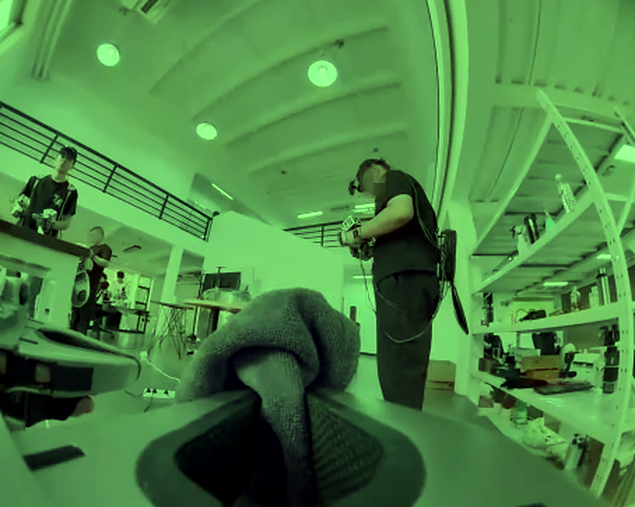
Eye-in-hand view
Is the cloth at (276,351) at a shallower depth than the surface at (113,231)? Yes.
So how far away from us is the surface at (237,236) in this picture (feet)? 17.0 feet.
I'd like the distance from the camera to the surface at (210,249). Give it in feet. 17.6 feet.
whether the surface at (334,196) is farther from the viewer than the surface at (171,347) Yes.
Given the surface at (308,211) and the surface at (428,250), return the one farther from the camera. The surface at (308,211).
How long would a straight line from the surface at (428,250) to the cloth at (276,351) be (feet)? 3.5 feet.
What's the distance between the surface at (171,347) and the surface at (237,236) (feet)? 10.3 feet.
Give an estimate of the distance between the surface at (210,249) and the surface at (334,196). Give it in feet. 16.3 feet.
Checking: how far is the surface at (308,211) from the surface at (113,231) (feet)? 23.1 feet.
